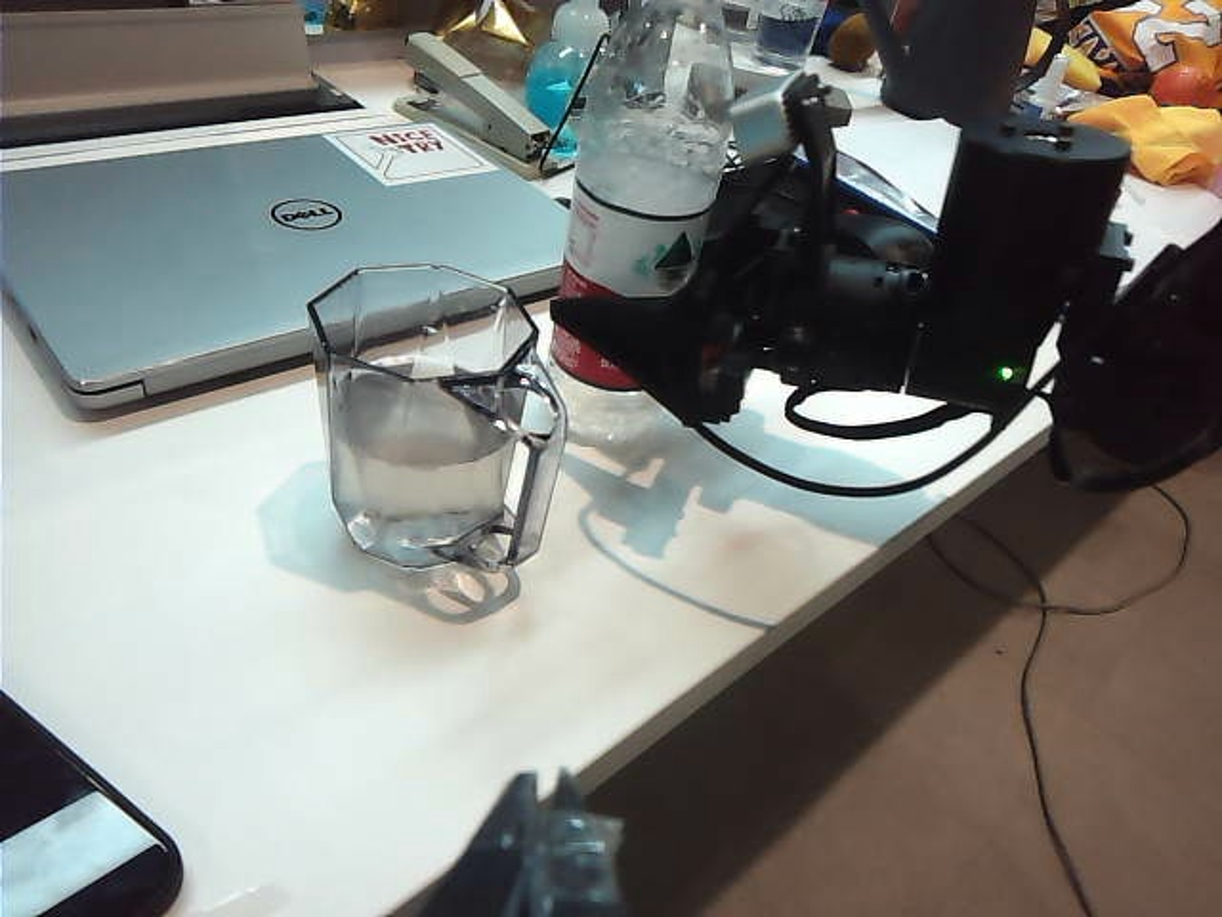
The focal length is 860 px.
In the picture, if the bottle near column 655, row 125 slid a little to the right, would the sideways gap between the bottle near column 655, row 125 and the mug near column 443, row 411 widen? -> yes
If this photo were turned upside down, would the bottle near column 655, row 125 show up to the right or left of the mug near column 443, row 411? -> left
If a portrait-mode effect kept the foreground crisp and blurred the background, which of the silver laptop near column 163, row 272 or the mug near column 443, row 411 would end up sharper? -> the mug
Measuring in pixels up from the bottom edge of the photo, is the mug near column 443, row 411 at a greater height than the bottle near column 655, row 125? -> no
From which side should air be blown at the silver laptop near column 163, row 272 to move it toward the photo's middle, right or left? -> left
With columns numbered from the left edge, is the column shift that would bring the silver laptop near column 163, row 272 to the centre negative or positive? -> positive
